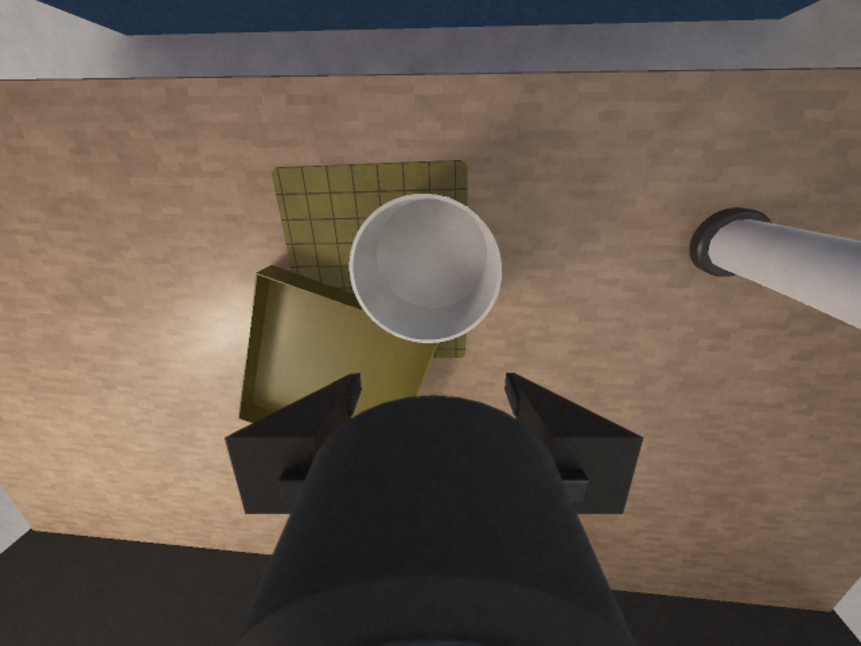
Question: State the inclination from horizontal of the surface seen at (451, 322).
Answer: ~85°.

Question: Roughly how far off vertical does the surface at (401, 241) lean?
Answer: ~90°.

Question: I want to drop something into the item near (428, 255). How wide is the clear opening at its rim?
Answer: ~18.0cm.

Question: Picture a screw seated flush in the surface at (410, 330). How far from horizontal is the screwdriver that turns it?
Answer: ~5°.

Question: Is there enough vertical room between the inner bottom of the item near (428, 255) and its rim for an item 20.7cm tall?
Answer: No.

